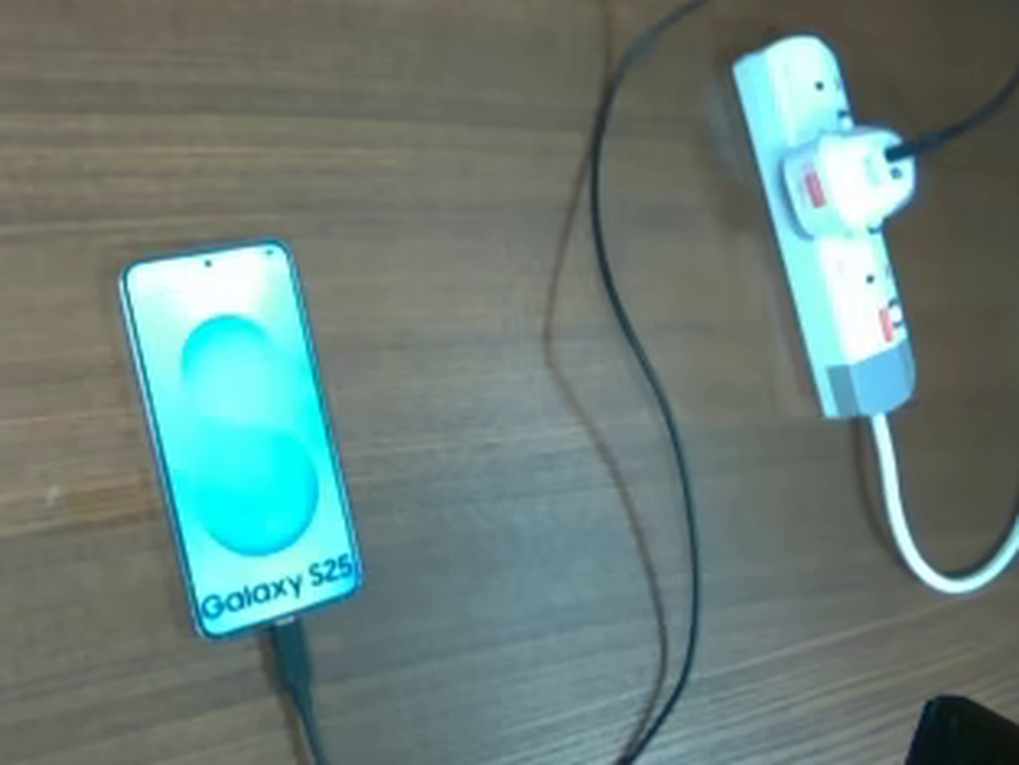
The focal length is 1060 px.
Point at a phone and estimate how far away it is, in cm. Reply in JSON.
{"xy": [213, 301], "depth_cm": 41.4}
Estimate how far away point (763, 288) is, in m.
0.57
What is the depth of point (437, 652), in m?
0.46
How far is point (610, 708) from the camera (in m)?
0.49
